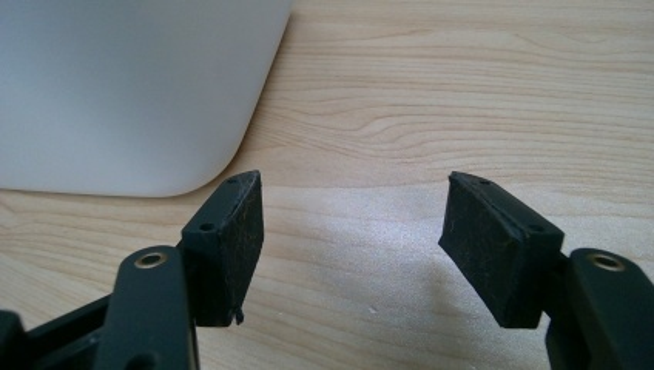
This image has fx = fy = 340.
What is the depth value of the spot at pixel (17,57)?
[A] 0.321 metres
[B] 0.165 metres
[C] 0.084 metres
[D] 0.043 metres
C
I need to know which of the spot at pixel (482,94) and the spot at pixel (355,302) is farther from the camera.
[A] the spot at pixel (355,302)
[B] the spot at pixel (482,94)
B
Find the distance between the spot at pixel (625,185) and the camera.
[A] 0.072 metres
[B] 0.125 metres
B
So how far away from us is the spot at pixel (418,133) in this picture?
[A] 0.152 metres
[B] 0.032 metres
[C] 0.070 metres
A
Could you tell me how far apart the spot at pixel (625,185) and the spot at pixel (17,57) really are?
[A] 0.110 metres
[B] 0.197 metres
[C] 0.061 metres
B
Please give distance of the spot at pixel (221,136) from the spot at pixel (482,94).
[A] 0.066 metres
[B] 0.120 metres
B
